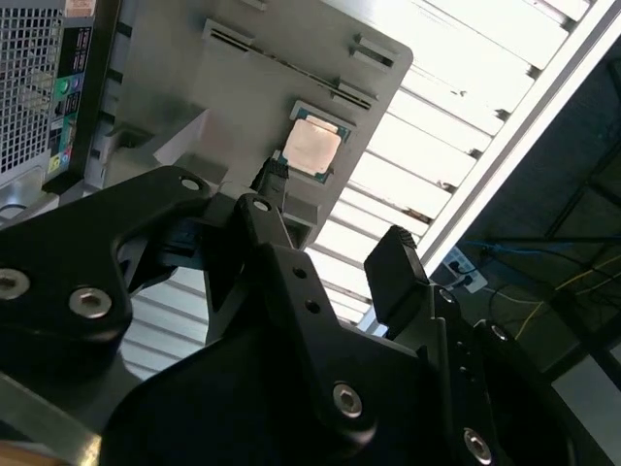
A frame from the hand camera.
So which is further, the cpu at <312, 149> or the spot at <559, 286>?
spot at <559, 286>
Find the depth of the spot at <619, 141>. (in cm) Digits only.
114.3
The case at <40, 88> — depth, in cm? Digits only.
26.8
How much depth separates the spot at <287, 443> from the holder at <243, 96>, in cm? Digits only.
27.0
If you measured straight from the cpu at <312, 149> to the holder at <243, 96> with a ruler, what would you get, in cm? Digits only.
7.6
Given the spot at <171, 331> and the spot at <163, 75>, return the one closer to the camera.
spot at <163, 75>
